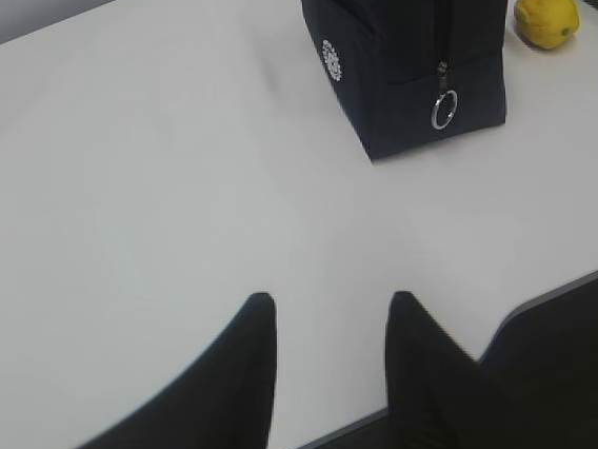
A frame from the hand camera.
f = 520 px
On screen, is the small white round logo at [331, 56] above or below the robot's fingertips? above
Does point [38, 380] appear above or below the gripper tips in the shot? below
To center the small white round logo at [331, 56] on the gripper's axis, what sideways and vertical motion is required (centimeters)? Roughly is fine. right 0 and up 3
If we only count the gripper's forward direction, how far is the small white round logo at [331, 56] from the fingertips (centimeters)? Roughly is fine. 25
